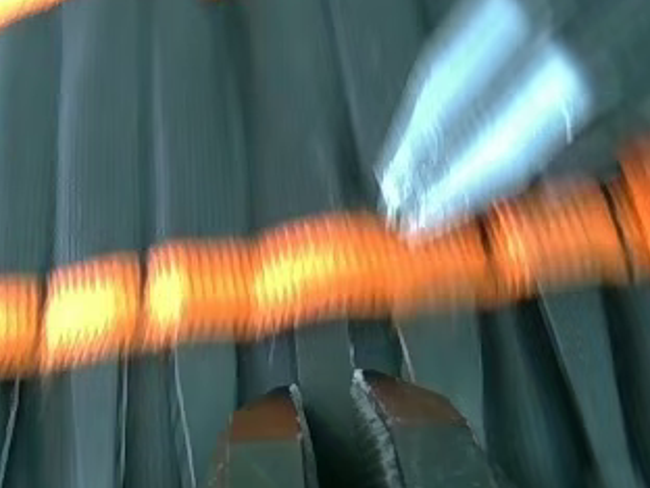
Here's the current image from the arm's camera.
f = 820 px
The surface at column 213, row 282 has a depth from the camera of 11.1 centimeters.
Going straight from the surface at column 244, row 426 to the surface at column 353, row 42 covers 6.8 centimeters.
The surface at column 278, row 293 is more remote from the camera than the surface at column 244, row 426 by 2.6 centimeters.
